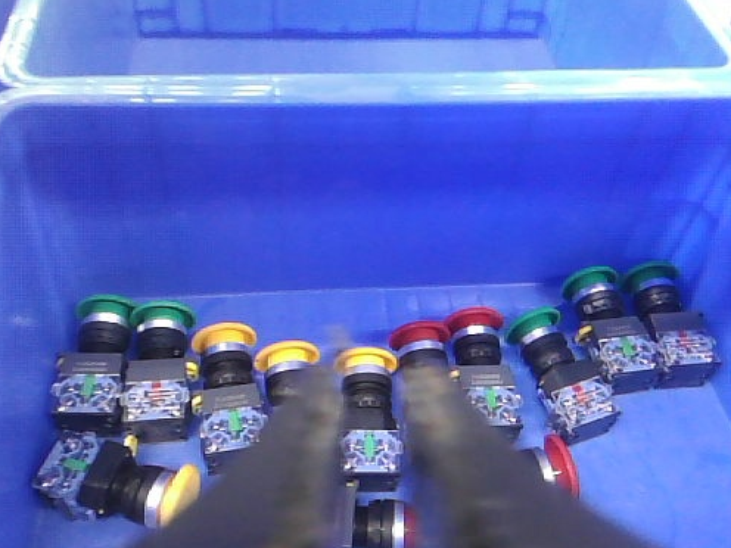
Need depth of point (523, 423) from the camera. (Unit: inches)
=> 16.9 in
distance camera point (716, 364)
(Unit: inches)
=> 17.3 in
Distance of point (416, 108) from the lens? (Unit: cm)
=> 37.8 cm
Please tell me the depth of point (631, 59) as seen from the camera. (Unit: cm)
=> 53.0 cm
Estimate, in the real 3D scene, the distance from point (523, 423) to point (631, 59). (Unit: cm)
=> 28.5 cm
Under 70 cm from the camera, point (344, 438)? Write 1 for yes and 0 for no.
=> 1
